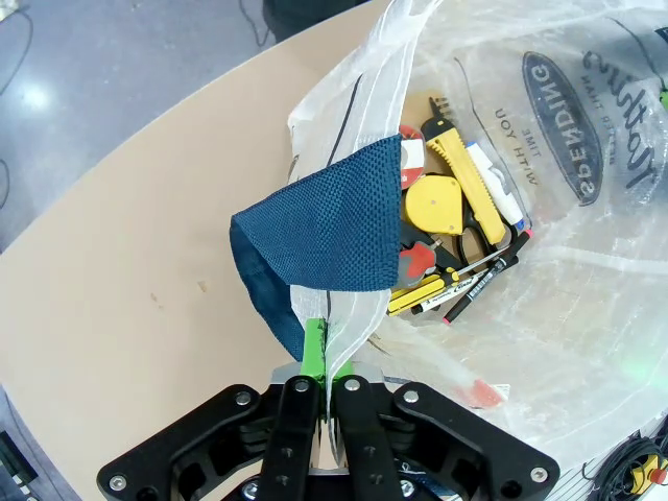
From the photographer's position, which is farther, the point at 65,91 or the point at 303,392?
the point at 65,91

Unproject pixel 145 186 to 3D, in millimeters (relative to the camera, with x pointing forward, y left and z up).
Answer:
(383, 210, 77)

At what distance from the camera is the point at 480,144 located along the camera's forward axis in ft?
1.18

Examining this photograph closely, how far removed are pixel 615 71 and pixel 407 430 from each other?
27.4 cm

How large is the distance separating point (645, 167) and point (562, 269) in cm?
12.0

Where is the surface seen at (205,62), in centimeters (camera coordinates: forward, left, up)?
(127.3, 49.6, 74.7)

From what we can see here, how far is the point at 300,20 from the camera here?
1222 mm

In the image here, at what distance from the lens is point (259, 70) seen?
1.268 feet

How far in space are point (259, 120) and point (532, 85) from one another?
10.96 inches

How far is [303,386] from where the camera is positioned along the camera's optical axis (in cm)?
10.9

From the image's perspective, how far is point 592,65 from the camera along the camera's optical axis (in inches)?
8.21

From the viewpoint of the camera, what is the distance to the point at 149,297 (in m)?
0.39

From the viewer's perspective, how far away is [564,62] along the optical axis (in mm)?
229

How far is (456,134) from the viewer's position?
35.6 centimetres

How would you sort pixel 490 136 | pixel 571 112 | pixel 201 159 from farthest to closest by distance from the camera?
pixel 201 159
pixel 490 136
pixel 571 112

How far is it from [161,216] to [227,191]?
8.0cm

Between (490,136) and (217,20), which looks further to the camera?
(217,20)

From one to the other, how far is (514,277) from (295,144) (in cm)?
25.8

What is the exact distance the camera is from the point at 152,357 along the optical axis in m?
0.39

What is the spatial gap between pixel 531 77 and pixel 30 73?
1966mm

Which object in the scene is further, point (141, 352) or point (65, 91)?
point (65, 91)

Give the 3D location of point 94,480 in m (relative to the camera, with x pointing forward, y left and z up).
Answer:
(0.389, 0.338, -0.319)

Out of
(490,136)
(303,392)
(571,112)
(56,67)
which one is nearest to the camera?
(303,392)
